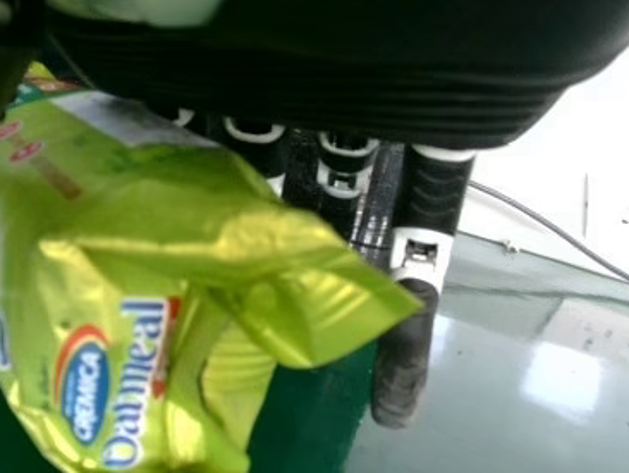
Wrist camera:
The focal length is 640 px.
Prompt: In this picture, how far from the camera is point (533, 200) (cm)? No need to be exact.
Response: roughly 58cm

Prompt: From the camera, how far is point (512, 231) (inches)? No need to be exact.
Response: roughly 23in

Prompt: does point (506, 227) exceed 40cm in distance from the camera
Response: yep

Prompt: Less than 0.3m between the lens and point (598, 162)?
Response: nope

